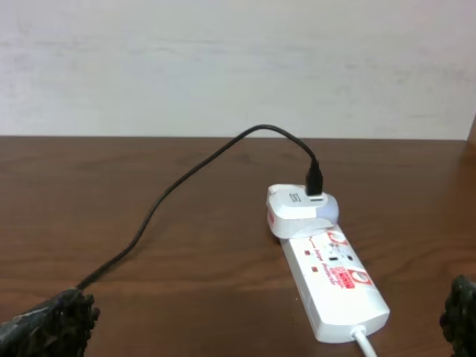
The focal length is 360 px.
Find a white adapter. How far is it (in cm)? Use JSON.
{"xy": [346, 309], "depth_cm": 28.6}
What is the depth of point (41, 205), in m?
0.420
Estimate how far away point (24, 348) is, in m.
0.070
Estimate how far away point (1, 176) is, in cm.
46.7
